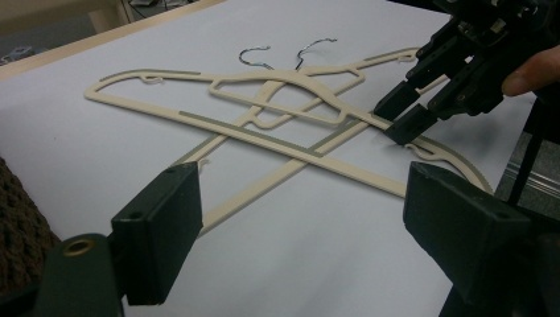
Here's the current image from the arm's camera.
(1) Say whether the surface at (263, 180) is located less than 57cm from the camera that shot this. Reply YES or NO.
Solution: YES
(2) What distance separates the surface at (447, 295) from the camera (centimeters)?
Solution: 18cm, roughly.
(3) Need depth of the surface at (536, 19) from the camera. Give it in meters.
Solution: The surface at (536, 19) sits about 0.19m away.
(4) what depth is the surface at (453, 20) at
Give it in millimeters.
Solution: Approximately 243mm.
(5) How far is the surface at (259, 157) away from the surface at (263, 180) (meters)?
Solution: Straight line: 0.03m.
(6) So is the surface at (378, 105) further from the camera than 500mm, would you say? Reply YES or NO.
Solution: NO
